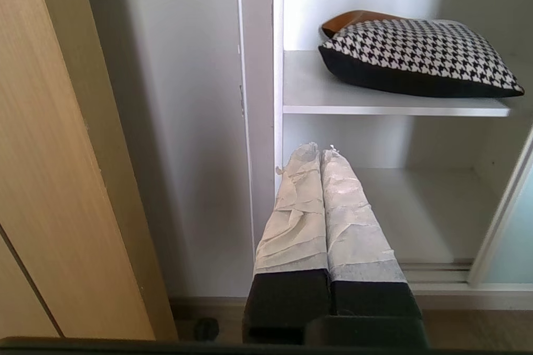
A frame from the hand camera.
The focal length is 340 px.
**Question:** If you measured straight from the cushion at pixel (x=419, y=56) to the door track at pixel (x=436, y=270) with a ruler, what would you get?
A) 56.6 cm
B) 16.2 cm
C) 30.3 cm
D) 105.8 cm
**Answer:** A)

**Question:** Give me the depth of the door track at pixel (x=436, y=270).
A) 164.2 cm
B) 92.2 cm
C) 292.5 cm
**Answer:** B)

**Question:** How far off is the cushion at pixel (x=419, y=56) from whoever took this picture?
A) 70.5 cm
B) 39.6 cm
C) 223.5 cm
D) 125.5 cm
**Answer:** A)

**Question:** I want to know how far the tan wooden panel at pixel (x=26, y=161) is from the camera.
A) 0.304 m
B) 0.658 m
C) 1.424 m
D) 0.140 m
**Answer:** A)

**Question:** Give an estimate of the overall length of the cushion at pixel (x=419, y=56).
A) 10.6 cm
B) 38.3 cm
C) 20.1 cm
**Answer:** B)

